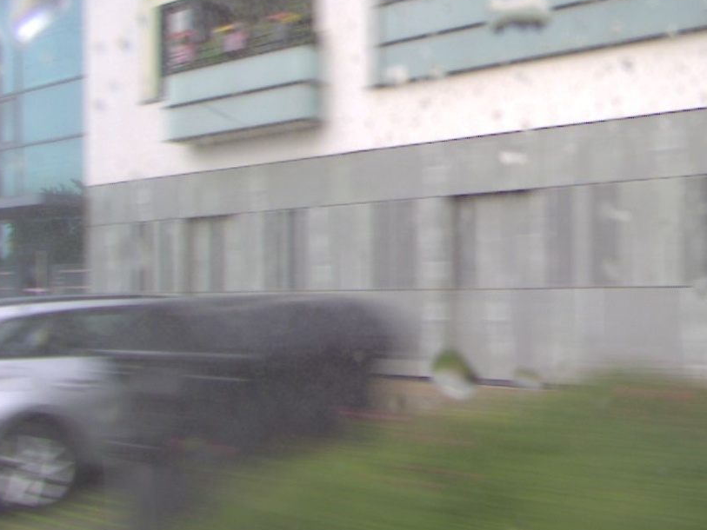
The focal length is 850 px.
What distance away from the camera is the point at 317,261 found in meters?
13.6

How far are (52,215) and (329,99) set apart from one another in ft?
27.0

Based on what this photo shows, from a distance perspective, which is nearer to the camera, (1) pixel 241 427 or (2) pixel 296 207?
(1) pixel 241 427

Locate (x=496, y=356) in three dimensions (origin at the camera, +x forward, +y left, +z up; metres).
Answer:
(11.45, -1.94, -1.20)

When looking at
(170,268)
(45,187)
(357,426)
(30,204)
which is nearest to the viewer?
(357,426)

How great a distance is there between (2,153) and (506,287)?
13.8 meters

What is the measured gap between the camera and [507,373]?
1130 cm

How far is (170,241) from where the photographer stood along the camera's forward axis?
53.2ft

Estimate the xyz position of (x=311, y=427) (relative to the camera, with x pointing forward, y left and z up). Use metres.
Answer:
(4.27, 0.18, -0.76)

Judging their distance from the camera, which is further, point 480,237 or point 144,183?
point 144,183

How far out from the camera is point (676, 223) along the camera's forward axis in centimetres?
953

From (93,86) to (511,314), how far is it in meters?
10.4

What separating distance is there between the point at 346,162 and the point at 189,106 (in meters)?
3.27

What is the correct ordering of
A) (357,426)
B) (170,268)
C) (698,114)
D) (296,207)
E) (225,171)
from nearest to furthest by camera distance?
(357,426) → (698,114) → (296,207) → (225,171) → (170,268)

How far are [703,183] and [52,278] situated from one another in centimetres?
1411

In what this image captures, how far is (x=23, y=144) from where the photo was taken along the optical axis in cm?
2003

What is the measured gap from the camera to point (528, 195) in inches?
438

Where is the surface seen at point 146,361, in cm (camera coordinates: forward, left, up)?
(421, 92, -43)

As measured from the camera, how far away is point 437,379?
1200 centimetres

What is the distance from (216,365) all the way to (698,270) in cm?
708

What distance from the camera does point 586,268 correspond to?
1035 cm

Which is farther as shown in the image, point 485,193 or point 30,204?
point 30,204

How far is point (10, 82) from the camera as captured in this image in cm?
2092
